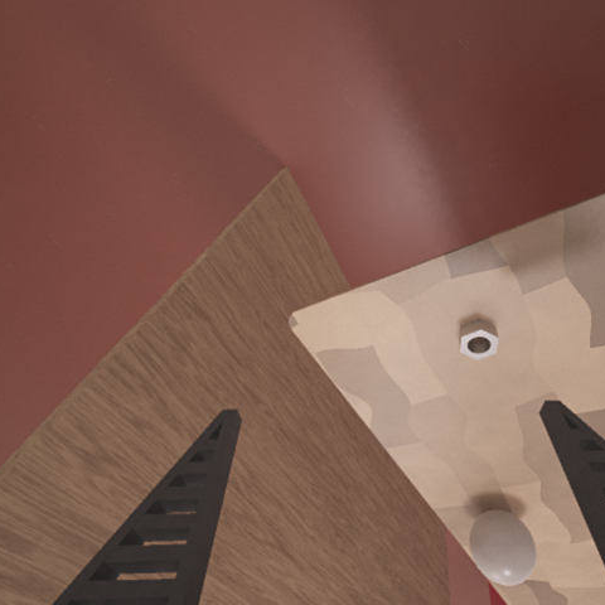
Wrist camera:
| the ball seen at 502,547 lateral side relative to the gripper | right |
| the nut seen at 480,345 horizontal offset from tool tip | right by 1.9 in |
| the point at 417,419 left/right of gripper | right |
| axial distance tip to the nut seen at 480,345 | 2.0 in |
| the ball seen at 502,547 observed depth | 9.4 in |
